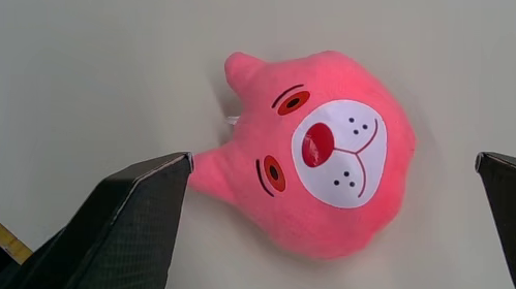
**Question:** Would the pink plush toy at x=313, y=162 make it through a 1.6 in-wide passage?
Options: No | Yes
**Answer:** No

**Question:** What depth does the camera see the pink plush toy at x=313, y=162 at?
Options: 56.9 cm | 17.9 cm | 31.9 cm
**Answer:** 17.9 cm

